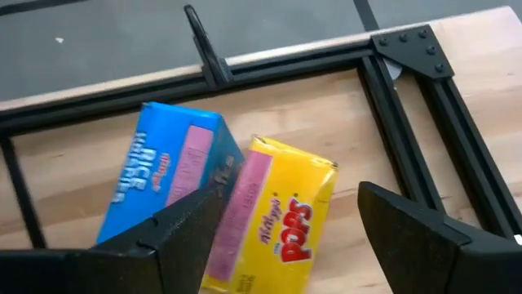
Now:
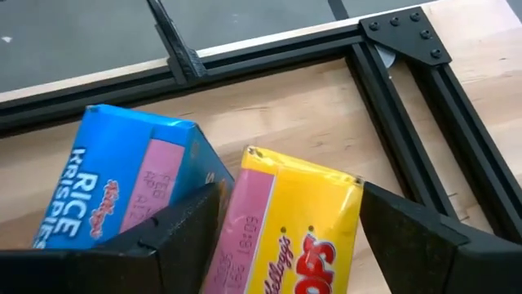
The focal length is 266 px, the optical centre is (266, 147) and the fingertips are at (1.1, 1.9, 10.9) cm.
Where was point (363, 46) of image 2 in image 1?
[372, 59]
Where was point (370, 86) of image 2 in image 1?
[376, 94]
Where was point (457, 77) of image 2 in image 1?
[459, 90]
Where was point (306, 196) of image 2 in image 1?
[295, 173]
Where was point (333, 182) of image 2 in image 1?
[317, 164]
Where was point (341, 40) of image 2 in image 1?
[352, 53]
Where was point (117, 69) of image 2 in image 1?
[161, 72]
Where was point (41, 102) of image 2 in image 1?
[105, 97]
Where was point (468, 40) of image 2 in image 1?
[477, 55]
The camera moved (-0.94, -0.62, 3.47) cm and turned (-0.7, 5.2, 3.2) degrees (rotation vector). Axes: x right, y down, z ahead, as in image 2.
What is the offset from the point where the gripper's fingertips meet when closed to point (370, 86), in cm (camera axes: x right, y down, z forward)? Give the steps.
Same point in image 1: (376, 94)
Lens distortion: small
Corrected for the turn = (376, 94) rotated by (0.7, -5.2, -3.2) degrees = (346, 87)
Shift in x = 346 - 370 = -24 px
Pixels from centre = 346 - 266 = 80 px
Depth = (focal length * move right - pixels from centre * move ahead) / shift = (266 * (-0.94) - 80 * 3.47) / (-24) = (-250.04 - 277.6) / (-24) = -527.64 / (-24) = 22.0 cm
Right of the camera = (x - centre x) * depth / focal length = (370 - 266) * 22.0 / 266 = 8.6 cm
Down from the camera = (y - centre y) * depth / focal length = (86 - 147) * 22.0 / 266 = -5.0 cm
From the fingertips = (right, down, depth) - fingertips = (8.6, -5.0, 22.0) - (1.1, 1.9, 10.9) = (7.5, -6.9, 11.1) cm
Is that point where the fingertips would close? no
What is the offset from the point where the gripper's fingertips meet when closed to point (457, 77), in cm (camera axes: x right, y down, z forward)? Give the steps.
Same point in image 1: (459, 90)
Lens distortion: small
Corrected for the turn = (459, 90) rotated by (0.7, -5.2, -3.2) degrees = (422, 81)
Shift in x = 422 - 457 = -35 px
Pixels from centre = 422 - 266 = 156 px
Depth = (focal length * move right - pixels from centre * move ahead) / shift = (266 * (-0.94) - 156 * 3.47) / (-35) = (-250.04 - 541.32) / (-35) = -791.36 / (-35) = 22.6 cm
Right of the camera: about 16.4 cm
Down from the camera: about -6.1 cm
From the fingertips = (right, down, depth) - fingertips = (16.4, -6.1, 22.6) - (1.1, 1.9, 10.9) = (15.3, -8.0, 11.7) cm
Is that point where the fingertips would close? no
